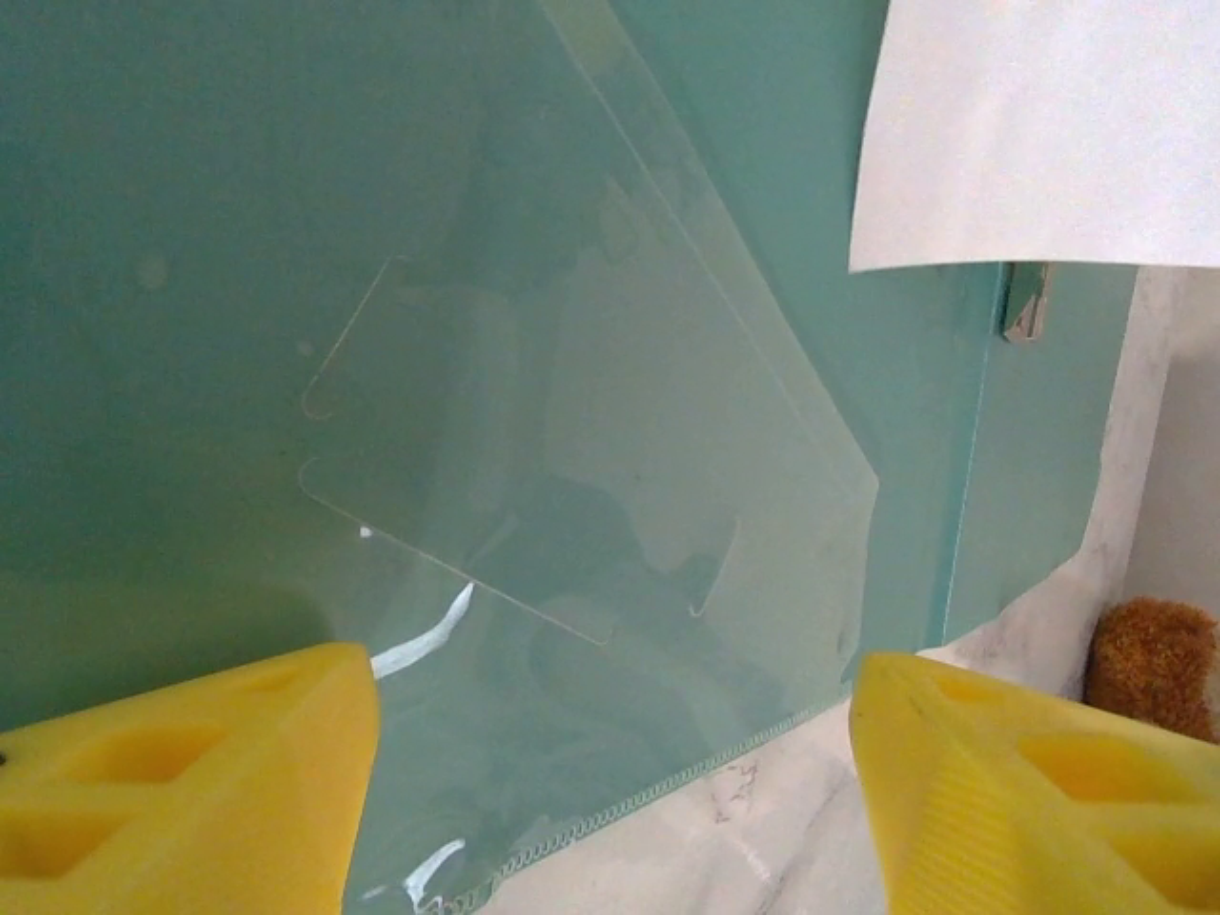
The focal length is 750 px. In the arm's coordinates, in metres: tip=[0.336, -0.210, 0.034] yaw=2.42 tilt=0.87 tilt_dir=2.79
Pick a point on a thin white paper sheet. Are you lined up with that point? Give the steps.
Thin white paper sheet: at (1039, 128)
Where the gripper would land if lowered vertically: (498, 628)
Error right in the picture: about 0.109 m
Error up in the picture: about 0.080 m
Picture right, in the arm's axes = (cos(yaw), sin(yaw)) = (cos(2.42), sin(2.42)) = (-0.751, 0.661)
Picture up, in the arm's axes = (-sin(yaw), cos(yaw)) = (-0.661, -0.751)
Move = error right * picture right + error up * picture up = 0.109 * (-0.751, 0.661) + 0.080 * (-0.661, -0.751) = (-0.135, 0.012) m
Target = tip + move = (0.336, -0.210) + (-0.135, 0.012) = (0.201, -0.198) m
Distance to move = sqrt((-0.135)^2 + 0.012^2) = 0.136 m
Lined up (within 0.02 m)? 0.136 >= 0.02, so no
